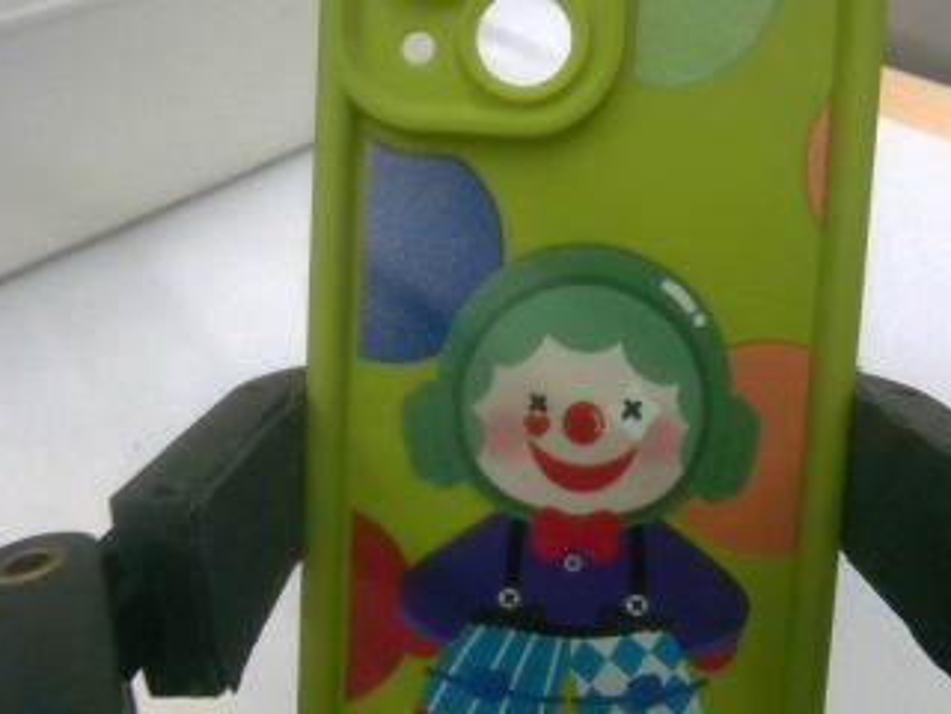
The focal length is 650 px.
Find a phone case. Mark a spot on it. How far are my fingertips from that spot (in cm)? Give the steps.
Where the fingertips would meet: at (561, 394), depth ≈ 11.2 cm
Phone case: at (592, 165), depth ≈ 7.9 cm
Forward = object depth − fingertip depth = 7.9 − 11.2 = -3.3 cm
Right of the fingertips ≈ 0.1 cm
Down from the fingertips ≈ -3.0 cm
Distance = √(forward² + right² + down²) = √((-3.3)² + 0.1² + (-3.0)²) = 4.5 cm
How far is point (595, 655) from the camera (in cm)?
8.6
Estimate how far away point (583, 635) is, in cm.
8.6
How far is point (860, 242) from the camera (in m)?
0.080
